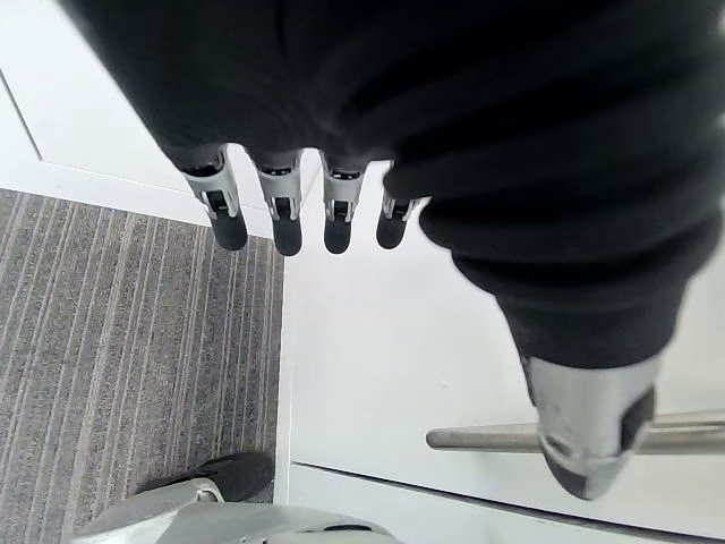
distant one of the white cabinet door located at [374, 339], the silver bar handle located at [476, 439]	The white cabinet door
